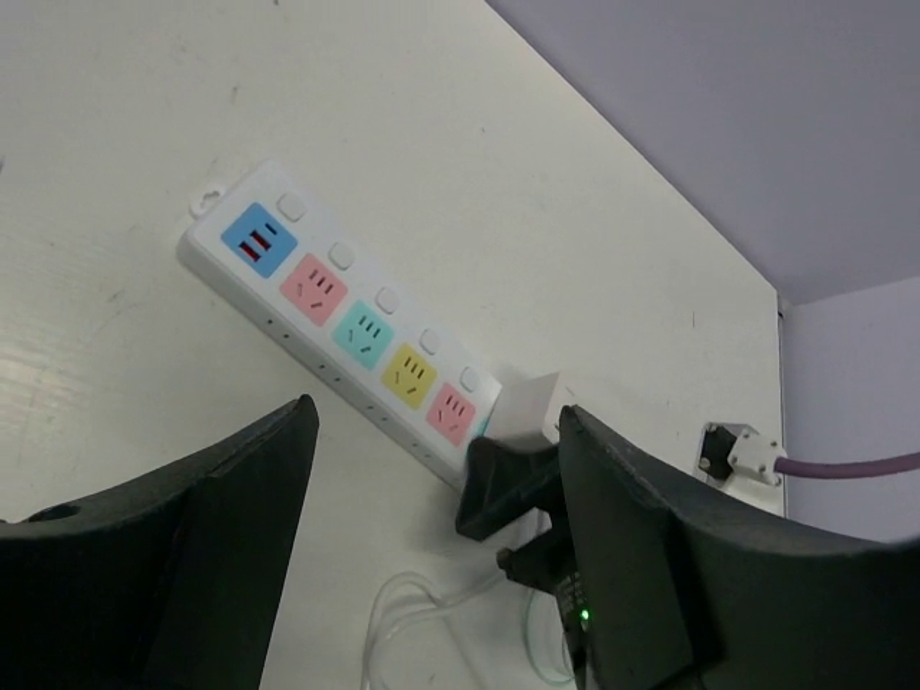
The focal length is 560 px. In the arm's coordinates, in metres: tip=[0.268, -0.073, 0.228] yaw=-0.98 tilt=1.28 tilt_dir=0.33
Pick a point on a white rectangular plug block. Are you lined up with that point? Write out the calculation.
White rectangular plug block: pixel (269, 247)
Spot straight below the gripper: (193, 467)
Error right in the picture ≈ 0.014 m
Error up in the picture ≈ 0.124 m
Picture right, in the arm's axes = (cos(yaw), sin(yaw)) = (cos(-0.98), sin(-0.98)) = (0.557, -0.830)
Picture up, in the arm's axes = (-sin(yaw), cos(yaw)) = (0.830, 0.557)
Move = error right × picture right + error up × picture up = 0.014 × (0.557, -0.830) + 0.124 × (0.830, 0.557) = (0.111, 0.057) m
New position = tip + move = (0.268, -0.073) + (0.111, 0.057) = (0.379, -0.016) m
Distance to move = √(0.111² + 0.057²) = 0.125 m
Lined up (within 0.02 m)? 0.125 ≥ 0.02, so no
